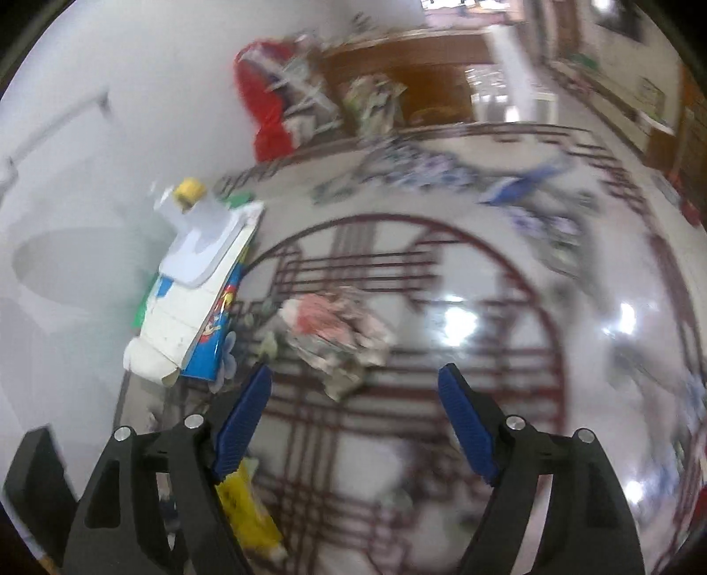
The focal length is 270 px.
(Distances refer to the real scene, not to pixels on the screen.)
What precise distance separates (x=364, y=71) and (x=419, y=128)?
154mm

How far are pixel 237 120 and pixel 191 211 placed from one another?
57.4 cm

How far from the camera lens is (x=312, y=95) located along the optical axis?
70.5 cm

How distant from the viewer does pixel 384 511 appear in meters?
0.17

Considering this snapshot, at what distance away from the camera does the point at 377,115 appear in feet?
1.48

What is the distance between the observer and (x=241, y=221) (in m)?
0.37

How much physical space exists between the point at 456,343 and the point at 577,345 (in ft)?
0.38

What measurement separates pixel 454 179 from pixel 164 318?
460 mm

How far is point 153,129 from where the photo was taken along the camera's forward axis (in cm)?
40.2

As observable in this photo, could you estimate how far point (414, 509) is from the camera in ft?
0.52

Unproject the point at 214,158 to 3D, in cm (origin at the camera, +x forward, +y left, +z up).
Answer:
(60.6, 38.5, 38.5)

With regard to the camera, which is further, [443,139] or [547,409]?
[443,139]

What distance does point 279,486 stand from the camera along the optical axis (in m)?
0.20

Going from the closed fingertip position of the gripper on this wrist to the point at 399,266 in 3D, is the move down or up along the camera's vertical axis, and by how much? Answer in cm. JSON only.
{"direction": "up", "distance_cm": 6.9}

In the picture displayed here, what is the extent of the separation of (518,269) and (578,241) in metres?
0.09

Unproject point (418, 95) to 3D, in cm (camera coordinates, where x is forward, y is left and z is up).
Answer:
(40.3, -12.2, 38.6)

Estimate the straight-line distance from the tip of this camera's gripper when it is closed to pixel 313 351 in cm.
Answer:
7.6

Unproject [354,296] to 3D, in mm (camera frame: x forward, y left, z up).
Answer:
(278, 0, 1)

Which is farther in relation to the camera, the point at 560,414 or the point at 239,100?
the point at 239,100

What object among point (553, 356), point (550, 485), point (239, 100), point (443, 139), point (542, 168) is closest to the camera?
point (550, 485)

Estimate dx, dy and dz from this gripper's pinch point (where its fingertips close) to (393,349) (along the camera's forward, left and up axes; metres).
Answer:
(0.107, -0.033, -0.009)

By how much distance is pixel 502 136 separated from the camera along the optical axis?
13.37 inches

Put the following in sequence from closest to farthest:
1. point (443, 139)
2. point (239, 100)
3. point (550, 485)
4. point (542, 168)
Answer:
point (550, 485) < point (542, 168) < point (443, 139) < point (239, 100)

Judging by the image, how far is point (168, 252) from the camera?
426 mm

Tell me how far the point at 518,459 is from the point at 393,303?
0.21 m

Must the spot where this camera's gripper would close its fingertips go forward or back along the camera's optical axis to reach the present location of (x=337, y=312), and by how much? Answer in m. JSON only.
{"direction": "forward", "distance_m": 0.072}

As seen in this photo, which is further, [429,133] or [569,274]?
[429,133]
